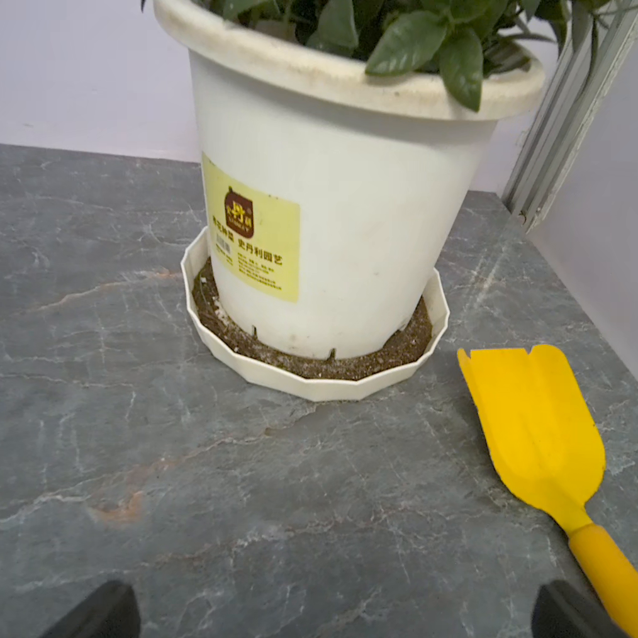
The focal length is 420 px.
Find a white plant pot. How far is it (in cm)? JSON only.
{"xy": [338, 158], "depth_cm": 15.5}
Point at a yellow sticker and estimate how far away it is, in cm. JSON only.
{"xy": [255, 221], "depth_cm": 18.6}
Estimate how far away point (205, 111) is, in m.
0.17
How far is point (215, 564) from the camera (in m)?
0.17
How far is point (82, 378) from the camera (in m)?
0.21
